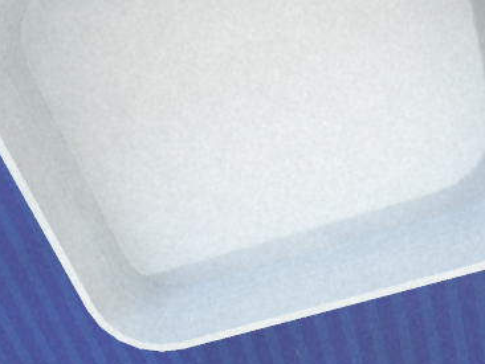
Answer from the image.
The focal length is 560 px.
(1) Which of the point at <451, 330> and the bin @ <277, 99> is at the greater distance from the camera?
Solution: point at <451, 330>
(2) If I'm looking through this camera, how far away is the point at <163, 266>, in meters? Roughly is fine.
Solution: 0.35
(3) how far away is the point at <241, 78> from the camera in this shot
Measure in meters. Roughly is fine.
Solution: 0.31
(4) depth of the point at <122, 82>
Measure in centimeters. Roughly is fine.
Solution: 31
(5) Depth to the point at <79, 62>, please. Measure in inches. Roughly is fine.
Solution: 12
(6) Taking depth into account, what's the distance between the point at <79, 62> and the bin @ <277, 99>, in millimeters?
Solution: 110
